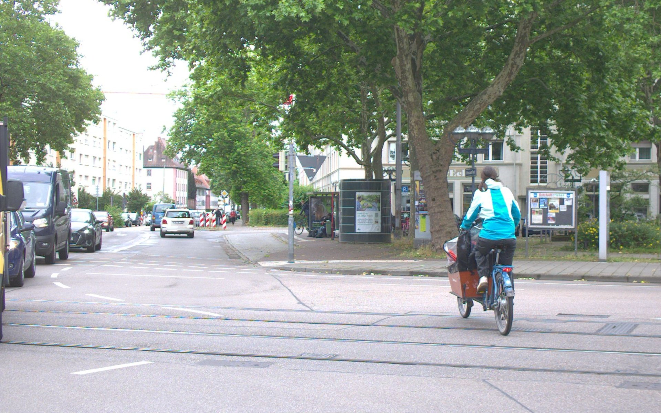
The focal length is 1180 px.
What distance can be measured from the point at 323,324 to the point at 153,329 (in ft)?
6.31

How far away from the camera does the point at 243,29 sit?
3748cm

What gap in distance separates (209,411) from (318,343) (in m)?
3.66

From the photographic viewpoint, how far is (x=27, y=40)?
75.7 meters

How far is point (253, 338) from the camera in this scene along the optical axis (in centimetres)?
1185

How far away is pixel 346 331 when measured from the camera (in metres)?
12.5

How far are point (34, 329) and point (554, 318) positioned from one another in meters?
6.17

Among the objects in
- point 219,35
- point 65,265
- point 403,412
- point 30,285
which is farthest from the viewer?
point 219,35

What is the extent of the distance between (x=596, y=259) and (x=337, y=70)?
25142 millimetres

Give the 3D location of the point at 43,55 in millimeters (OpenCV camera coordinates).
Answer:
(-17056, -8750, 70664)

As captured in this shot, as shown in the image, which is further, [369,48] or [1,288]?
[369,48]

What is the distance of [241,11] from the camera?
121 ft

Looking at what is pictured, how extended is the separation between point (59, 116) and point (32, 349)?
63.4m

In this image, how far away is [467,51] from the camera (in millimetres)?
43874

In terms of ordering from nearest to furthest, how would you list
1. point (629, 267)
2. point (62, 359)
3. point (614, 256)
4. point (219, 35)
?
point (62, 359) < point (629, 267) < point (614, 256) < point (219, 35)

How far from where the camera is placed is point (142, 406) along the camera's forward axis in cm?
825

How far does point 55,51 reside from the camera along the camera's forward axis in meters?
74.4

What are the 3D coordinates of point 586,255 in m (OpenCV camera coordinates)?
(7.30, 1.49, 33.37)

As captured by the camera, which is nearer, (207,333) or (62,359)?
(62,359)

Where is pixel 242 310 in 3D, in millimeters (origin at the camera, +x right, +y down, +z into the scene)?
(-1095, 1369, 15033)

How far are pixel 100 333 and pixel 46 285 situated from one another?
732 cm

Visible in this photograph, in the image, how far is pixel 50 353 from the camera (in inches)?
424
